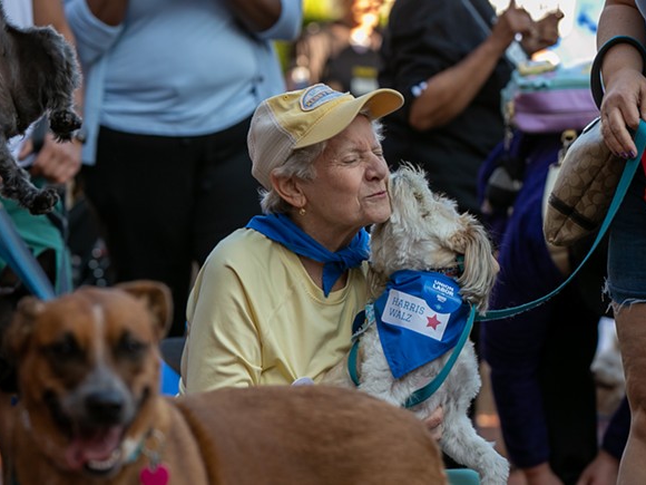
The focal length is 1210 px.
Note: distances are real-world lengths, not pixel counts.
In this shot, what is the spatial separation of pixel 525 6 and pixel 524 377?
171 cm

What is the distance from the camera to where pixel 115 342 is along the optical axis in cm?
218

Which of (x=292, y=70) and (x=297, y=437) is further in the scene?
(x=292, y=70)

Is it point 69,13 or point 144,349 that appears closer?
point 144,349

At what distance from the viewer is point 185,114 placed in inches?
201

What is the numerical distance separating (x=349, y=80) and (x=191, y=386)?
21.4 ft

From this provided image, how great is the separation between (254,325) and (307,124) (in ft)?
2.11

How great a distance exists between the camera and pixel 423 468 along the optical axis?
268cm

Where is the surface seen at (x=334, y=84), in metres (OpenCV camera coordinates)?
(0.09, -1.28, 9.82)

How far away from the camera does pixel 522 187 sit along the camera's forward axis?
5430mm

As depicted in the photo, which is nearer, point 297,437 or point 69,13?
point 297,437

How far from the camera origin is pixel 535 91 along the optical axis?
17.3 ft

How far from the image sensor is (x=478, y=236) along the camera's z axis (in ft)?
12.2

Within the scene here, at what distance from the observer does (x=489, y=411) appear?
8.80 metres

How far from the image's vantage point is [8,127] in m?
3.21

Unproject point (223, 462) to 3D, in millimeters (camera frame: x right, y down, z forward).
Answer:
(-200, 441, 2440)

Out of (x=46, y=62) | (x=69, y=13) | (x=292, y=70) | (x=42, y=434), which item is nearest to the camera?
(x=42, y=434)

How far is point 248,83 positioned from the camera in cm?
518

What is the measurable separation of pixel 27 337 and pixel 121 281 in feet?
10.4

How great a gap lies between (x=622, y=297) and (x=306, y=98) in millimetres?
1129

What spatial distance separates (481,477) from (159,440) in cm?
157

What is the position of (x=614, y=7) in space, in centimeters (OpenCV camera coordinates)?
(92, -74, 381)

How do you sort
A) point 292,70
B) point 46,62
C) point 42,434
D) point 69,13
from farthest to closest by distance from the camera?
point 292,70, point 69,13, point 46,62, point 42,434
